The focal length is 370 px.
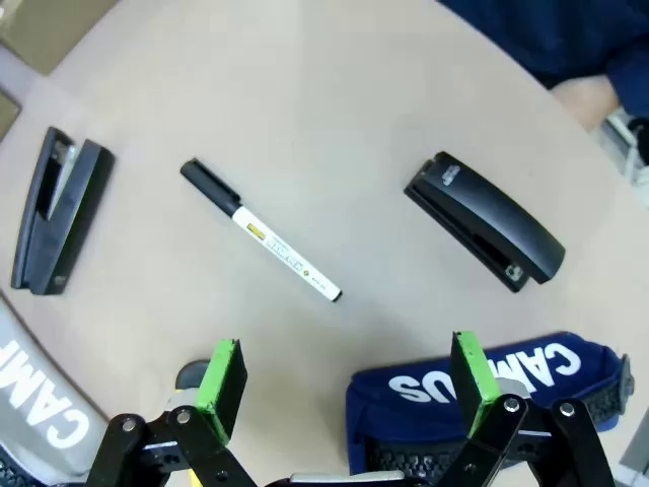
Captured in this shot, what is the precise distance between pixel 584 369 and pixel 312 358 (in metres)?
0.210

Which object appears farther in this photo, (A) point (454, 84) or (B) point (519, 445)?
(A) point (454, 84)

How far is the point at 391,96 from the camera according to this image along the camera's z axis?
0.271 m

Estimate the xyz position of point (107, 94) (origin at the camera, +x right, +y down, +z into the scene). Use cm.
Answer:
(-17.6, -12.6, 24.6)

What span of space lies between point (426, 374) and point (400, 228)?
105mm

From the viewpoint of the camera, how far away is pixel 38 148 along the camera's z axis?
0.234 meters

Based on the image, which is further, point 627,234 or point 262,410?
point 627,234

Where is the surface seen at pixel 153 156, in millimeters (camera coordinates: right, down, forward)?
(-126, -69, 246)

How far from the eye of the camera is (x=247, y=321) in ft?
0.799

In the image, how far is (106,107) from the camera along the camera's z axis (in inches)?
9.63

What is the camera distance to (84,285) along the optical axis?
0.232 meters

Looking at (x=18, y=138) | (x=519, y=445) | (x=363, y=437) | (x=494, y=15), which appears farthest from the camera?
(x=494, y=15)

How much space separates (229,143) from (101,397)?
21.1 cm

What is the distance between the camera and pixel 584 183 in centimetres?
28.6

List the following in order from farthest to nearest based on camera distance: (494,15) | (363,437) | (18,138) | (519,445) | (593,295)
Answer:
(494,15)
(593,295)
(18,138)
(363,437)
(519,445)

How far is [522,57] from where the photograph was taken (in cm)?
34.0

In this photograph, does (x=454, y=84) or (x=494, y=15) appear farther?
(x=494, y=15)

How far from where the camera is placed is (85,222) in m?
0.236

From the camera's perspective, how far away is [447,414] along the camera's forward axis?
0.644ft

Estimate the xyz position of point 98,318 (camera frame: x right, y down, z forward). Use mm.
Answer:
(-164, 49, 231)

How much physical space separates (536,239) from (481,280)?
58mm

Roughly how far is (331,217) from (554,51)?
1.060 ft

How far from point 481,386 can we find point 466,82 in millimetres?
270
